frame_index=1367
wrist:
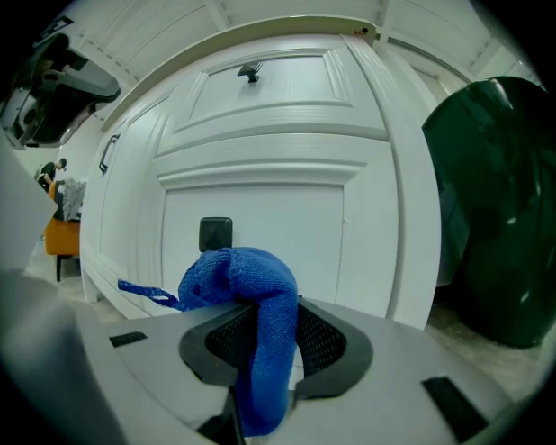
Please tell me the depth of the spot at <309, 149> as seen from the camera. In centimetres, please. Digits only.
10.9
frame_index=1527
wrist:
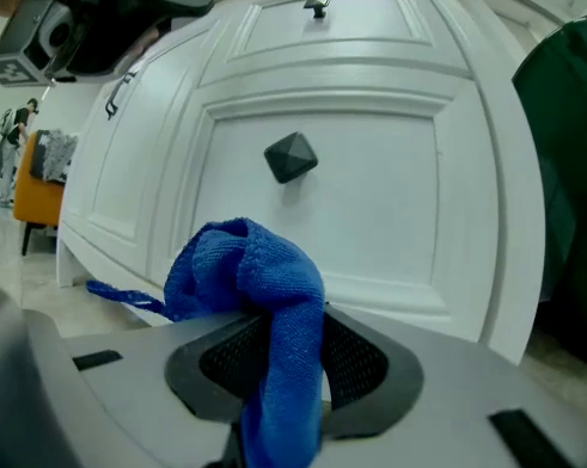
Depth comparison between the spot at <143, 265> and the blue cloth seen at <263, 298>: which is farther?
spot at <143, 265>
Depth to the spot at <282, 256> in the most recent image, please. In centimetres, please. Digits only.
8.6
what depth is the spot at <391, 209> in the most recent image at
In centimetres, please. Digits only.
10.7
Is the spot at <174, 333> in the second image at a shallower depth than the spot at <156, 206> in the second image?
yes
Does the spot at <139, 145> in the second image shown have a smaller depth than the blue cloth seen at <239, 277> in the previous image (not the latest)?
no
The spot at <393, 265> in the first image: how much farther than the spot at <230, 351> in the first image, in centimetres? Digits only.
3.3
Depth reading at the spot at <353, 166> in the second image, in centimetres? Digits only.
11.5
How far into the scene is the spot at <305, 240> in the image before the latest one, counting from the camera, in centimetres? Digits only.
10.6
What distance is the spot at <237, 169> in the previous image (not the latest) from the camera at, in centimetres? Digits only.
11.8
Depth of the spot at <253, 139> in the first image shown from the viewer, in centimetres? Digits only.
11.8
